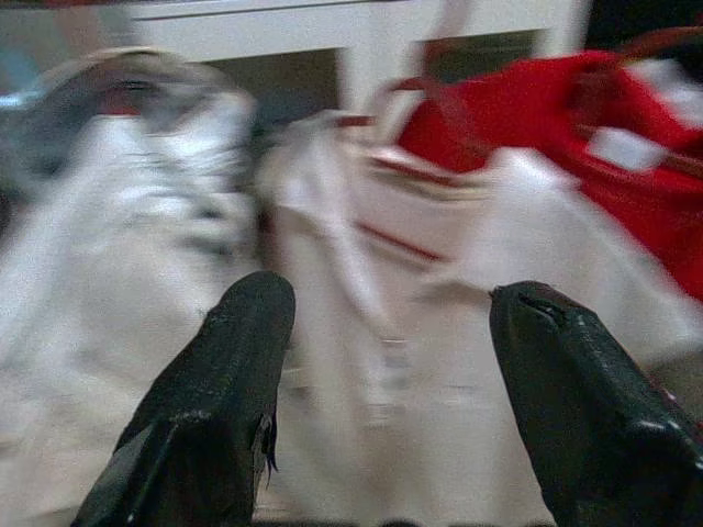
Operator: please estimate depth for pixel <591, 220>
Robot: Pixel <591, 220> sits about 25.7 centimetres away.
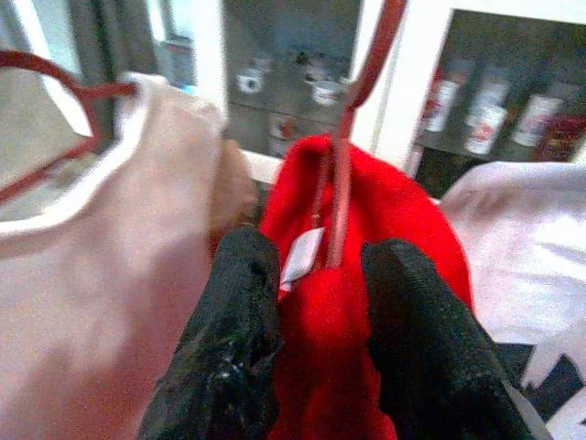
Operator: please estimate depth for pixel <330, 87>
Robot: Pixel <330, 87> sits about 70.1 centimetres away.
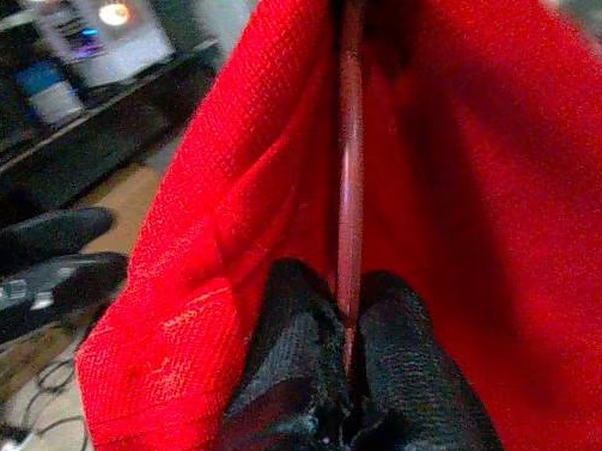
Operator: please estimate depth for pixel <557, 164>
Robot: Pixel <557, 164> sits about 8.8 centimetres away.
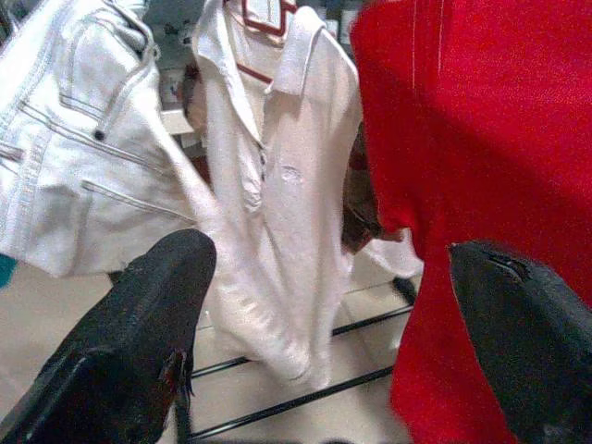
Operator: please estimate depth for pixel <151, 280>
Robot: Pixel <151, 280> sits about 7.1 centimetres away.
